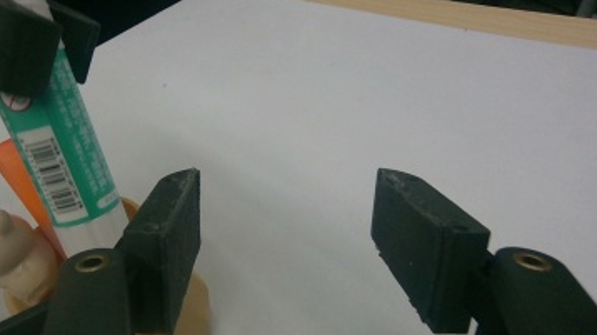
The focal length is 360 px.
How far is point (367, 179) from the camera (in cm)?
24.9
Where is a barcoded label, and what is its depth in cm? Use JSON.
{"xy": [37, 140], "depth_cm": 11.2}
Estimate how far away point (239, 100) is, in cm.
34.3
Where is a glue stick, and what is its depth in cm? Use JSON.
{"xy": [47, 120], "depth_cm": 11.0}
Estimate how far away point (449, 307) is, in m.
0.065
